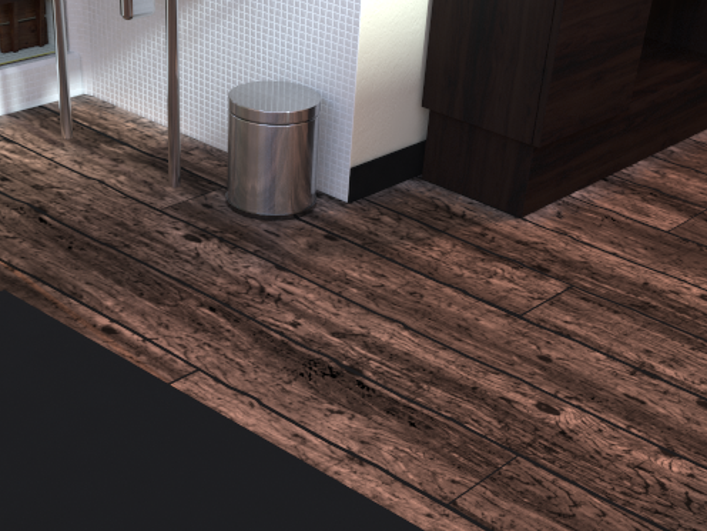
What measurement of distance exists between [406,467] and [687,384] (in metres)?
0.65

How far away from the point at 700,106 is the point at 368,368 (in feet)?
5.56

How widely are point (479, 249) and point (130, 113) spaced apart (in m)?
1.19

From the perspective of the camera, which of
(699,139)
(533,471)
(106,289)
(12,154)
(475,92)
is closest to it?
(533,471)

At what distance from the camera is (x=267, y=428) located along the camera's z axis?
2273 millimetres

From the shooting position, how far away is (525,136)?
3.02 meters

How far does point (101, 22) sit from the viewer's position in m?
3.56

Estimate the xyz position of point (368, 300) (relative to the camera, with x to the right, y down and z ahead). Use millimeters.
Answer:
(33, 76, 2718)

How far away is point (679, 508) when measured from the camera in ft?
7.00

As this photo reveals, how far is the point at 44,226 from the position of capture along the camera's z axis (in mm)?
2941

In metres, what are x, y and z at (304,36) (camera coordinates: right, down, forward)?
(-0.12, -0.55, 3.05)

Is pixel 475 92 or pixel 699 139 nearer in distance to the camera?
pixel 475 92

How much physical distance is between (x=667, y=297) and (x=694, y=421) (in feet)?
1.63

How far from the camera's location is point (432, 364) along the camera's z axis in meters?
2.50

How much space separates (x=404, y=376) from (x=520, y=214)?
83 cm

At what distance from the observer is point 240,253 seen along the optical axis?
288cm

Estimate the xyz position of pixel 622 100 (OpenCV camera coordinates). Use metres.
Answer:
(0.69, -0.42, 3.24)

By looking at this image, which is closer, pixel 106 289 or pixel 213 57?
pixel 106 289

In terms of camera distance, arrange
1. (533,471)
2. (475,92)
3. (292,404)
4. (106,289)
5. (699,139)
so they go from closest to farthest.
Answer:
(533,471), (292,404), (106,289), (475,92), (699,139)

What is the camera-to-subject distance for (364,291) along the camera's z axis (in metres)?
2.75

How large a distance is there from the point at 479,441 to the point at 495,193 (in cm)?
103

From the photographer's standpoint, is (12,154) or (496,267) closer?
(496,267)

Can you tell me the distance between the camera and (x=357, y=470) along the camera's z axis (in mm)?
2178
